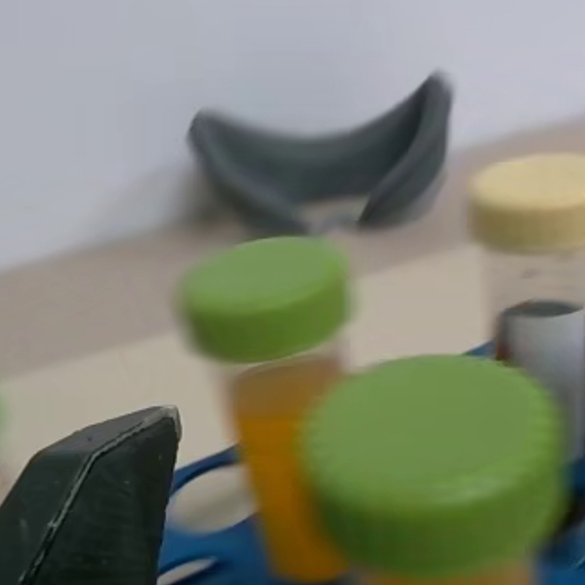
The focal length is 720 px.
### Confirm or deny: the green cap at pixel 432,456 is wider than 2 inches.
no

